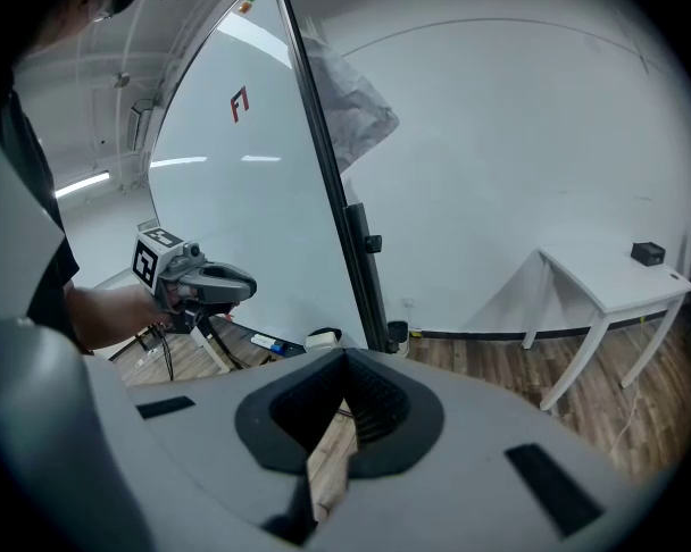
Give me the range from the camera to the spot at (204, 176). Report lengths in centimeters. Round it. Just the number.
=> 32
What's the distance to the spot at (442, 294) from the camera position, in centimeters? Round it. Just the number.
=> 113
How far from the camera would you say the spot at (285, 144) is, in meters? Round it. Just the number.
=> 0.21
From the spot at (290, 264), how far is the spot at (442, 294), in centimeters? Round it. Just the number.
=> 115
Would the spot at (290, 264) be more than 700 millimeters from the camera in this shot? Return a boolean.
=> False
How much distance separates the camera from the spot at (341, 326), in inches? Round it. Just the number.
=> 13
